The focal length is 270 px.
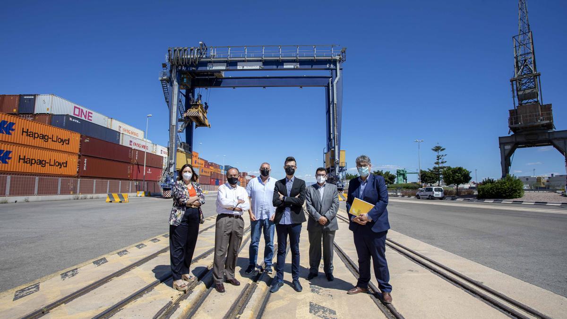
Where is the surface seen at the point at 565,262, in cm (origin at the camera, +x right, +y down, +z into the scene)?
(529, 192, 506)

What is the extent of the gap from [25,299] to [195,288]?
6.29ft

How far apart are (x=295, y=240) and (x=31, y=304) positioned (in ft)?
10.3

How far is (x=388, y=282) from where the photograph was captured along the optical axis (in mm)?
3748

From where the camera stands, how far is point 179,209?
3.76 m

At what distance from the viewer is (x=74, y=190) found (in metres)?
24.8

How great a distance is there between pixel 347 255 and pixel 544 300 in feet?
9.46

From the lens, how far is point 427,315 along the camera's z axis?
2879 millimetres

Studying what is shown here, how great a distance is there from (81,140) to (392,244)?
2895 centimetres

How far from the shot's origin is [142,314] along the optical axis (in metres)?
2.79

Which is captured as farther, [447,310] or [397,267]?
[397,267]

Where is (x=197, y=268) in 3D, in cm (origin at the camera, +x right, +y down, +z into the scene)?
(-144, 181, 450)

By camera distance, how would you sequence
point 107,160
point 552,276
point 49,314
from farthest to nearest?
1. point 107,160
2. point 552,276
3. point 49,314

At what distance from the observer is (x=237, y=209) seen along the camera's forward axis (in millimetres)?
3896

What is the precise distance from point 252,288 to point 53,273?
329cm

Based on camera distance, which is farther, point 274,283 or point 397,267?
point 397,267

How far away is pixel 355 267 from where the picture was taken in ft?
15.4

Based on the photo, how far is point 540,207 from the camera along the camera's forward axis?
59.2 feet

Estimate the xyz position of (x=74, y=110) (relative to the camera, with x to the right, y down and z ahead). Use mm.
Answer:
(-24797, -5828, 32031)

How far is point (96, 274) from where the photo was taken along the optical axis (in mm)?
4090

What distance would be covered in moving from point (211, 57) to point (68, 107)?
65.4 feet

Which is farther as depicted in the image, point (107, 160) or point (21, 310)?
point (107, 160)

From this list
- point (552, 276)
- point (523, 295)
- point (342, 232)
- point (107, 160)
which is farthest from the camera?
point (107, 160)
